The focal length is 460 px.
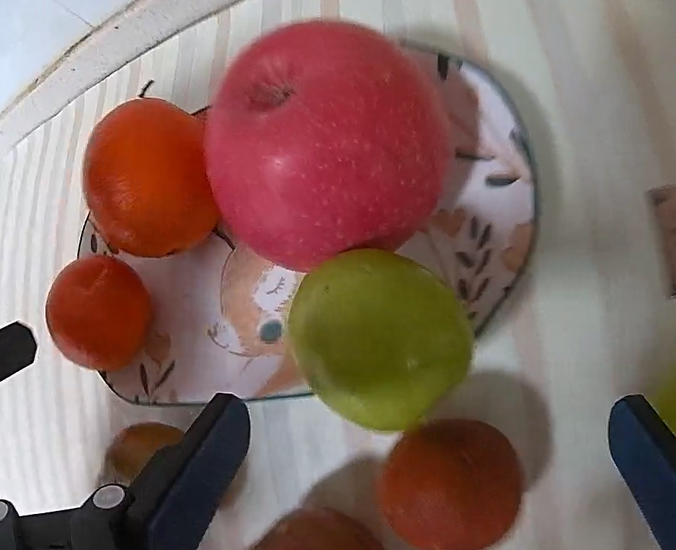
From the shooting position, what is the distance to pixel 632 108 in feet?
0.570

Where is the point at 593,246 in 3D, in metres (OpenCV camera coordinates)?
(0.106, -0.012, 0.174)

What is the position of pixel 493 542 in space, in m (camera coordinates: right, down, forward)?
(0.050, 0.095, 0.139)

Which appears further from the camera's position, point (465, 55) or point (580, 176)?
point (465, 55)

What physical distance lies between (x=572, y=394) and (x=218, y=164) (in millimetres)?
163

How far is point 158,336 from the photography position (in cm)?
25.6

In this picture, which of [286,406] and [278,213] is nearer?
[278,213]

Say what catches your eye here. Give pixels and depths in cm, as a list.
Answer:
- green apple [382, 338]: 12.9 cm
- patterned plate [506, 180]: 17.4 cm
- big red apple [326, 143]: 14.0 cm

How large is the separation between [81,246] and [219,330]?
123mm

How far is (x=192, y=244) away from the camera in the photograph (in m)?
0.229

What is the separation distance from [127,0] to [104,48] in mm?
49

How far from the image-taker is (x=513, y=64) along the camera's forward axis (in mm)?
202

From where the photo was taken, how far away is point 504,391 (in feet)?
0.595

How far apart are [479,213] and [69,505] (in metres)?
0.369

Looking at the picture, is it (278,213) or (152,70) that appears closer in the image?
(278,213)

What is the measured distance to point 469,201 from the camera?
0.622 feet

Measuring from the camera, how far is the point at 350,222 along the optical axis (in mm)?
152

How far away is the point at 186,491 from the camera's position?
86 millimetres
